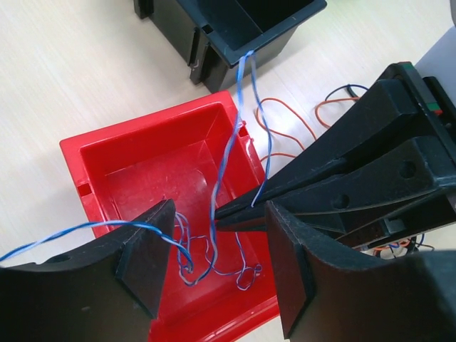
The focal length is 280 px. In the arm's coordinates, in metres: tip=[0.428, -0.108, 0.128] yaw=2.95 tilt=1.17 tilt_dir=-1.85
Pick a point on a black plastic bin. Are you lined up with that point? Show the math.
Black plastic bin: at (212, 32)
Spot straight below the gripper: (198, 224)
Error right in the picture ≈ 0.000 m
Error up in the picture ≈ 0.138 m
Picture right, in the arm's axes = (cos(yaw), sin(yaw)) = (cos(2.95), sin(2.95)) = (-0.982, 0.190)
Picture up, in the arm's axes = (-sin(yaw), cos(yaw)) = (-0.190, -0.982)
Move = error right × picture right + error up × picture up = 0.000 × (-0.982, 0.190) + 0.138 × (-0.190, -0.982) = (-0.026, -0.136) m
New position = tip + move = (0.428, -0.108) + (-0.026, -0.136) = (0.402, -0.244) m
Length of the move = √((-0.026)² + (-0.136)²) = 0.138 m
Lined up (within 0.02 m)? 0.138 ≥ 0.02, so no
